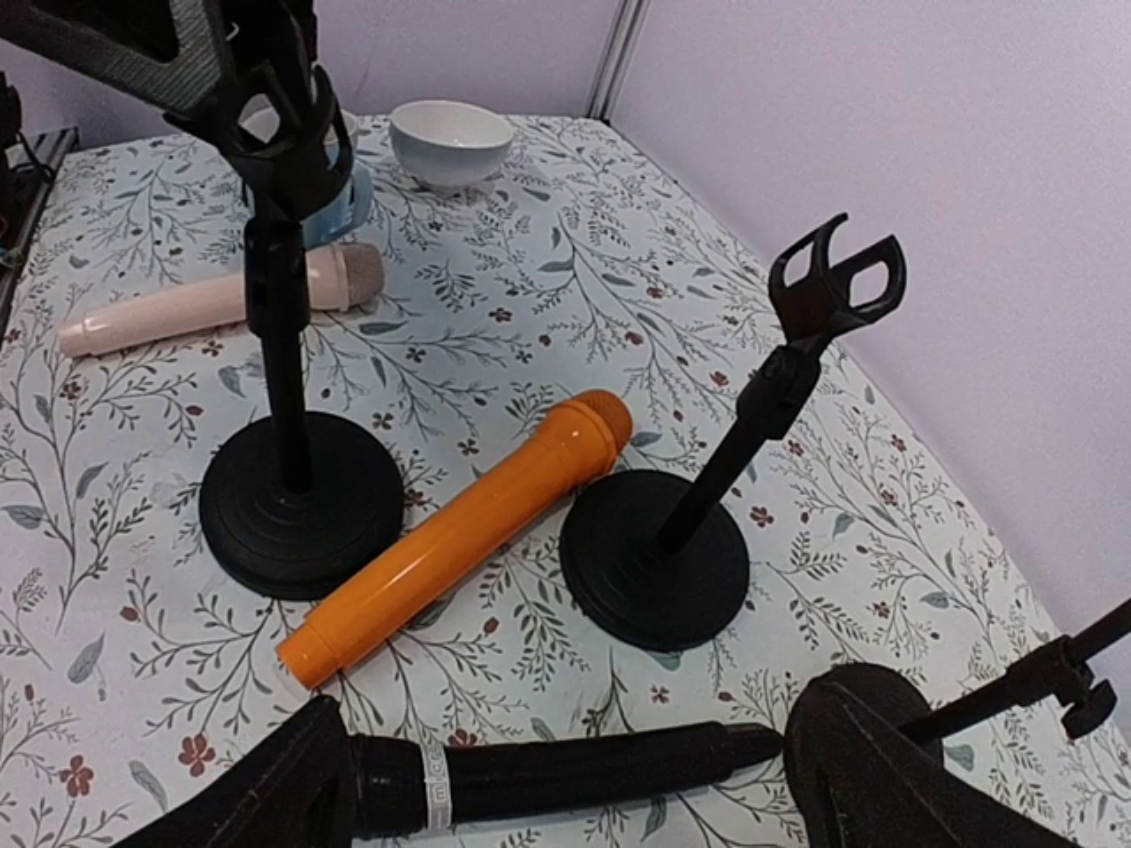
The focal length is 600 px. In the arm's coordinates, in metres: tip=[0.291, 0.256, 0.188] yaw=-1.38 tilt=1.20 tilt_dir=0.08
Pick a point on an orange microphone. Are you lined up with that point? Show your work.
Orange microphone: at (584, 433)
Going straight down, the gripper lands at: (474, 808)
Offset right in the picture ≈ 0.045 m
Offset up in the picture ≈ 0.192 m
Picture right, in the arm's axes = (cos(yaw), sin(yaw)) = (cos(-1.38), sin(-1.38)) = (0.190, -0.982)
Picture up, in the arm's axes = (-sin(yaw), cos(yaw)) = (0.982, 0.190)
Move = offset right · picture right + offset up · picture up = 0.045 · (0.190, -0.982) + 0.192 · (0.982, 0.190) = (0.197, -0.008) m
New position = tip + move = (0.291, 0.256) + (0.197, -0.008) = (0.488, 0.248) m
Length of the move = √(0.197² + (-0.008)²) = 0.197 m
Lined up (within 0.02 m)? 0.197 ≥ 0.02, so no
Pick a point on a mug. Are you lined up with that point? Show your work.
Mug: at (347, 211)
Going straight down, the gripper lands at: (474, 808)
Offset right in the picture ≈ -0.123 m
Offset up in the picture ≈ 0.333 m
Picture right, in the arm's axes = (cos(yaw), sin(yaw)) = (cos(-1.38), sin(-1.38)) = (0.190, -0.982)
Picture up, in the arm's axes = (-sin(yaw), cos(yaw)) = (0.982, 0.190)
Move = offset right · picture right + offset up · picture up = -0.123 · (0.190, -0.982) + 0.333 · (0.982, 0.190) = (0.304, 0.184) m
New position = tip + move = (0.291, 0.256) + (0.304, 0.184) = (0.595, 0.440) m
Length of the move = √(0.304² + 0.184²) = 0.355 m
Lined up (within 0.02 m)? 0.355 ≥ 0.02, so no
